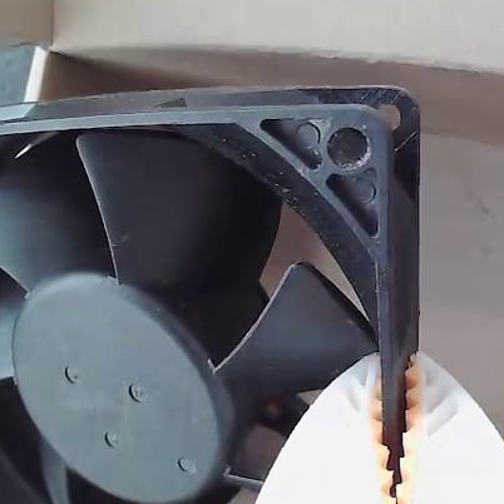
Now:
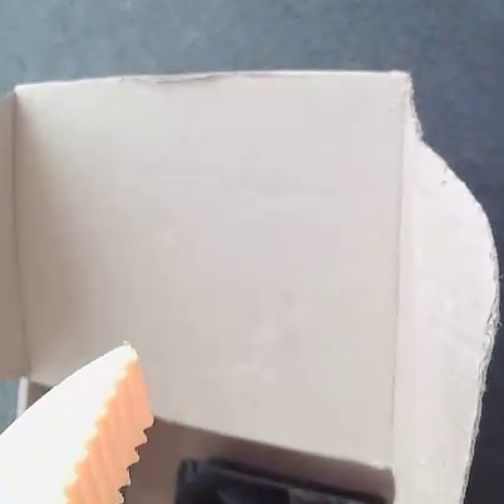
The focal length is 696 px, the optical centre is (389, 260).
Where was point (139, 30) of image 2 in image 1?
out of view
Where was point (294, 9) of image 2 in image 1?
out of view
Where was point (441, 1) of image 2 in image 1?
out of view
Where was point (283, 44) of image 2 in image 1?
out of view
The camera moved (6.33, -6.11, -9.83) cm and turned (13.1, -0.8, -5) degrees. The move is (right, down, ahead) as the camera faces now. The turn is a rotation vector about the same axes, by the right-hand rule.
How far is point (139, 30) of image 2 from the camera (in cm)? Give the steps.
Same point in image 1: out of view, so can't triangulate
Depth: about 40.1 cm
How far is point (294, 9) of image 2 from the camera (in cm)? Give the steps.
Same point in image 1: out of view, so can't triangulate
Depth: about 37.7 cm
